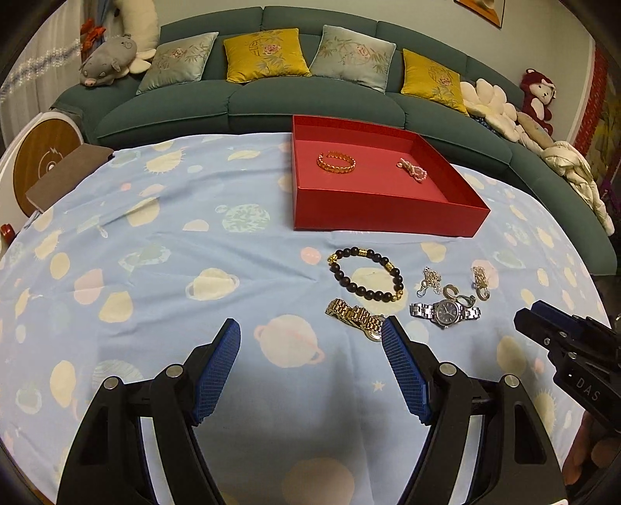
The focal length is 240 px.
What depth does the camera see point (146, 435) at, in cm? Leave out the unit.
10

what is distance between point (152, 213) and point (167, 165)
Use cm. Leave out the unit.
12

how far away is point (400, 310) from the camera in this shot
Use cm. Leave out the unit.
19

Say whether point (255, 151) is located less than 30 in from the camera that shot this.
Yes.

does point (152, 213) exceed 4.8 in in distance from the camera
Yes.

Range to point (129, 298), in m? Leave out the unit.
0.15

